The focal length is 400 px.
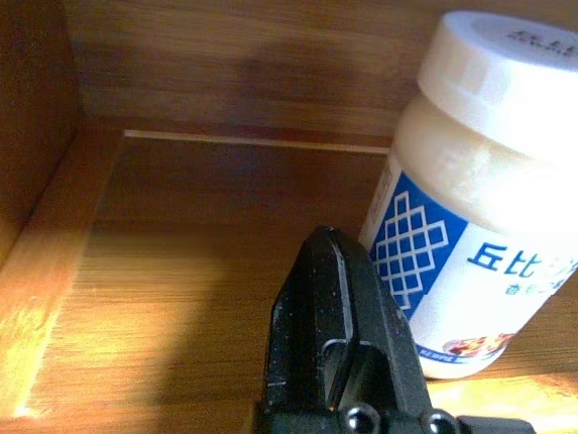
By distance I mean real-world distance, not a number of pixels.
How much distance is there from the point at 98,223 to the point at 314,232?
12.2 cm

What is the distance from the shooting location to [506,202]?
0.079 meters

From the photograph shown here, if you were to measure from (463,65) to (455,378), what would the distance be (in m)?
0.099

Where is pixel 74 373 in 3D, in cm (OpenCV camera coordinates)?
(-6.4, 4.7, 12.0)

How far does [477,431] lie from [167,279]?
119mm

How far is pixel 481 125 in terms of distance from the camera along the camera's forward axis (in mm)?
74

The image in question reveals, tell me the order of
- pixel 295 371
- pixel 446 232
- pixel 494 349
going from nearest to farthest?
pixel 295 371 < pixel 446 232 < pixel 494 349

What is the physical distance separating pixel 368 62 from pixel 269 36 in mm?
60

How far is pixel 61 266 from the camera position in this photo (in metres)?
0.153

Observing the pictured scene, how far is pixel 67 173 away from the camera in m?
0.202

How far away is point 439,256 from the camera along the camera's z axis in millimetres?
95

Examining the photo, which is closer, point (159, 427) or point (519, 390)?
point (159, 427)

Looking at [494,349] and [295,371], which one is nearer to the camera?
[295,371]

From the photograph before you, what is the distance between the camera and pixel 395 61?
0.768ft

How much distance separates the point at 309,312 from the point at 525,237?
0.049m

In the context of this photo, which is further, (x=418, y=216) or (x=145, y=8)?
(x=145, y=8)

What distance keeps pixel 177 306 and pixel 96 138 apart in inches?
5.36

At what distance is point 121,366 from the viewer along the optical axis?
0.406ft

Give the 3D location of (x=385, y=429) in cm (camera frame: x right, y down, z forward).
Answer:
(1.4, 3.2, 5.9)

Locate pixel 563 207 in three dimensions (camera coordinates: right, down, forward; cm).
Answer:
(5.4, -0.2, 7.6)

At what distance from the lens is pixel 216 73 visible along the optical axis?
0.231 metres

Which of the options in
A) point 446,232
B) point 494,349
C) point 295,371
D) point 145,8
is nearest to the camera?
point 295,371

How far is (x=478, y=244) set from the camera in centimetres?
8.7
